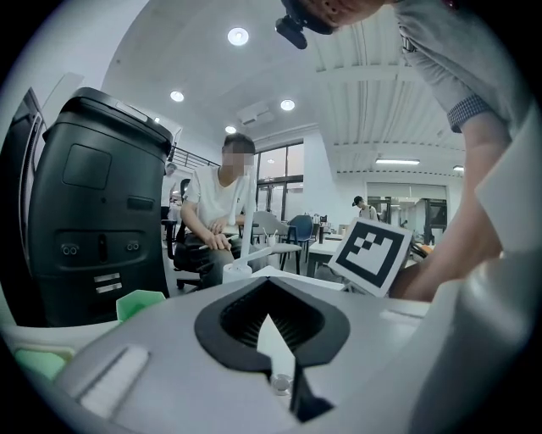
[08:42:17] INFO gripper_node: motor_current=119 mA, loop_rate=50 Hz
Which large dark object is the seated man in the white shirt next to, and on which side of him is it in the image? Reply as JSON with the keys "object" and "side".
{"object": "large black case or cabinet", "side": "left"}
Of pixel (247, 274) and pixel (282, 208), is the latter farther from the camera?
Yep
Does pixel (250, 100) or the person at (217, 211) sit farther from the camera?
Pixel (250, 100)
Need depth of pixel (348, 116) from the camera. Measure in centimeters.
169 cm
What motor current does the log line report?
119 mA
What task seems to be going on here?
Possibly setting up or calibrating a gripper with a marker
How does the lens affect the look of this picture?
It is a wide fisheye view, with curved distortion and dark corners.
